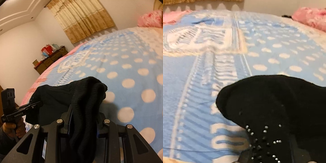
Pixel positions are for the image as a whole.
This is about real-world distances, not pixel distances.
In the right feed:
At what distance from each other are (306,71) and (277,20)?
0.83 meters

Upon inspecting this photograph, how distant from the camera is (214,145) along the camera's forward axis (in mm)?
147

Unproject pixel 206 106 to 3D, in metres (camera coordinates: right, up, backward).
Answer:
(-0.055, -0.034, -0.196)

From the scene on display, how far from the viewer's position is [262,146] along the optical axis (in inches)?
3.15

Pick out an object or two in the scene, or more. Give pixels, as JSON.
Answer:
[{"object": "black pants", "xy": [324, 120]}]

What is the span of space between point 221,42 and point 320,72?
30.4 centimetres

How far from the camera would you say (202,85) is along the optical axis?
0.782 ft

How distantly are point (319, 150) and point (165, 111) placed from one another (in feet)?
0.69

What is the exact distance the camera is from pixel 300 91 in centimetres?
12.8

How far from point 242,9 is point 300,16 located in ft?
3.74

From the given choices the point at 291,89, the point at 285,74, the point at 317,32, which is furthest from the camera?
the point at 317,32

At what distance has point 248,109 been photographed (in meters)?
0.10

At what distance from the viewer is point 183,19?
2.468 ft

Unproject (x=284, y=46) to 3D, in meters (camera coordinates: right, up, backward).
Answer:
(0.131, 0.121, -0.451)

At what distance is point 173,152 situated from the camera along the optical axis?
133mm

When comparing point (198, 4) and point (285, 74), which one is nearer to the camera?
point (285, 74)

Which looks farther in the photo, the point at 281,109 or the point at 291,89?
the point at 291,89

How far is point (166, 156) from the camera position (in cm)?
12.7
